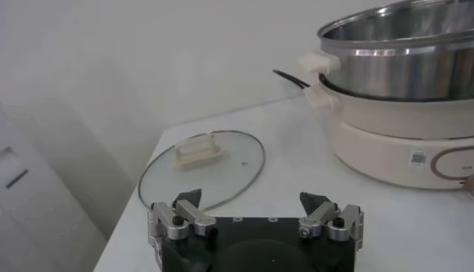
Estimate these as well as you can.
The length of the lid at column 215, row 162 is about 269 mm.
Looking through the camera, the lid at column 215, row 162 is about 518 mm away.
